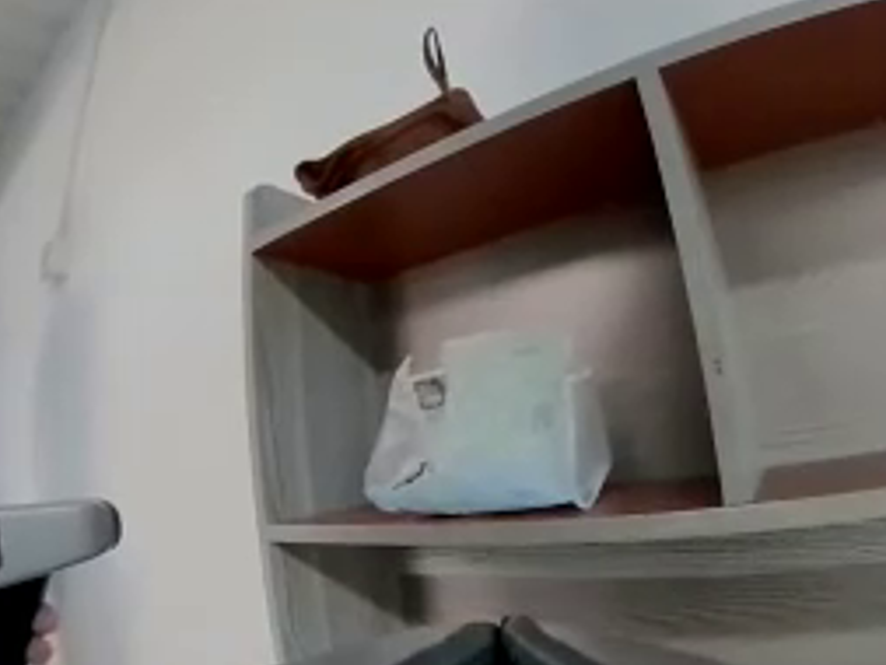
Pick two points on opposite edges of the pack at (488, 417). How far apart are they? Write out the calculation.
True span ≈ 9.7 cm
Endpoints: (488, 334), (488, 512)
Apparent span = 512 - 334 = 178 px
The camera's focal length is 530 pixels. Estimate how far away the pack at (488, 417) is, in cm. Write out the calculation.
Depth = focal length * true span / apparent span = 530 * 9.7 / 178 = 28.9 cm
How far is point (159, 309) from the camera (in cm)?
73.9
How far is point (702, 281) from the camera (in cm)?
21.4
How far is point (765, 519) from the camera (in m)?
0.20
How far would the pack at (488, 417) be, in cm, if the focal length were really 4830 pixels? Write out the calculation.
Depth = focal length * true span / apparent span = 4830 * 9.7 / 178 = 263.2 cm
